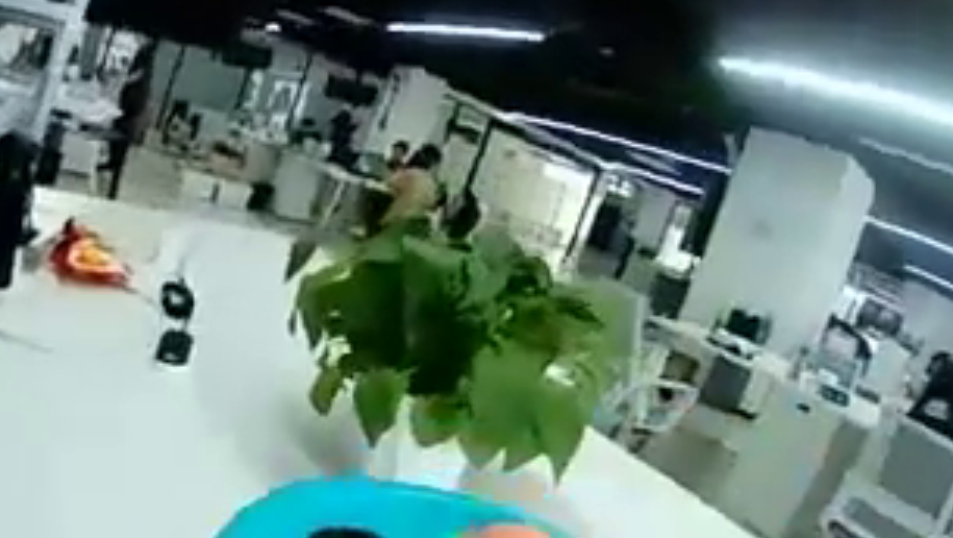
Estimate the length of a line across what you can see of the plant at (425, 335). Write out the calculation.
Real size ≈ 34.8 cm
Opposite edges: (294, 307), (618, 376)
Apparent size = sqrt((618 - 294)^2 + (376 - 307)^2) = 331 px
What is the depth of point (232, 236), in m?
1.662
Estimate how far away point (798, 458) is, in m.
2.979
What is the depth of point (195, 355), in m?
0.857
